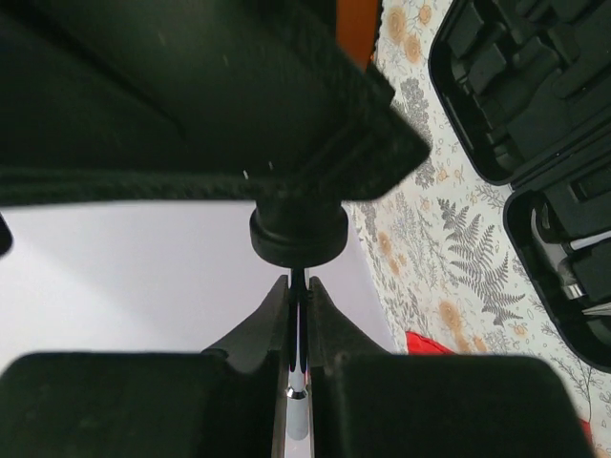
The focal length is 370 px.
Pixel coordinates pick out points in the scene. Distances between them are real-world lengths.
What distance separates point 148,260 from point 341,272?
0.356 m

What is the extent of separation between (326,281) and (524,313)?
1.316 feet

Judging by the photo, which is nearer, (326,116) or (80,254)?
(326,116)

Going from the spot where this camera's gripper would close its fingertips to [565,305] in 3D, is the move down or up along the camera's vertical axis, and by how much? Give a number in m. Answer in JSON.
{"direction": "down", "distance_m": 0.037}

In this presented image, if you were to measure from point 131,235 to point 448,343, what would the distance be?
546 millimetres

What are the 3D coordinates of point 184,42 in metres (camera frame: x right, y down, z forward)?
(-0.015, -0.023, 0.045)

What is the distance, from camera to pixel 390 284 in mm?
645

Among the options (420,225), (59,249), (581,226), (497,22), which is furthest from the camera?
(59,249)

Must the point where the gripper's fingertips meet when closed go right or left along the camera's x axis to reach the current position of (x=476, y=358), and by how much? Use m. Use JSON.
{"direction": "right", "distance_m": 0.019}

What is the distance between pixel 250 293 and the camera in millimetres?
686

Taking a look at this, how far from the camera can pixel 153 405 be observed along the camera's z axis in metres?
0.031

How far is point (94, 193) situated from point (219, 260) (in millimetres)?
642

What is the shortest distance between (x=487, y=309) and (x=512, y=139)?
7.75 inches

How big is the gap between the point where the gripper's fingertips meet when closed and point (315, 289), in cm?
2.7

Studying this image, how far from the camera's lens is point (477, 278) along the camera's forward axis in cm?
41.3

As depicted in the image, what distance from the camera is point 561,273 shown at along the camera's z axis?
0.908 feet

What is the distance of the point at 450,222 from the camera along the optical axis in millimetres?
432

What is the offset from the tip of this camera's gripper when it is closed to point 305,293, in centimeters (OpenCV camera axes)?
(0.3, 0.0, -3.0)

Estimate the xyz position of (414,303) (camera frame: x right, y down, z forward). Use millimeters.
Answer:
(167, 110, 580)

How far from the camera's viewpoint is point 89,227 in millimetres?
636

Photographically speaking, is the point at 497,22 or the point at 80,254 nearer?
the point at 497,22

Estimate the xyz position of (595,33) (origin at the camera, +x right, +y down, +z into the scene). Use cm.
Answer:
(16.3, -11.4, 20.9)

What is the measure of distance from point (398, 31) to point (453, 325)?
370 mm

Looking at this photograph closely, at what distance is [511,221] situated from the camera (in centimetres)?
30.0

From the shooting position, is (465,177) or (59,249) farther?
(59,249)

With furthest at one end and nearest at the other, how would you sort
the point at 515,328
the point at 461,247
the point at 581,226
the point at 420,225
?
the point at 420,225 → the point at 461,247 → the point at 515,328 → the point at 581,226

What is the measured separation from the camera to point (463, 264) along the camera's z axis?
431 mm
